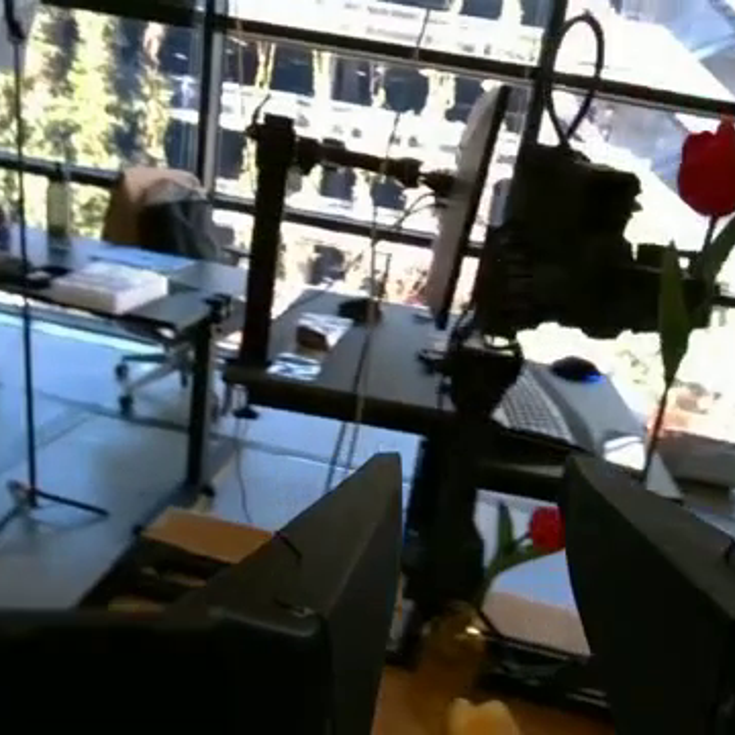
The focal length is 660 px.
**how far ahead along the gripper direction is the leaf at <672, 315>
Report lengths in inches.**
11.8 inches

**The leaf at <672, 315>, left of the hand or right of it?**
right

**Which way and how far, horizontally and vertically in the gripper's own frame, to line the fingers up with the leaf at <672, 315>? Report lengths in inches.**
right 6.0 inches, down 2.0 inches

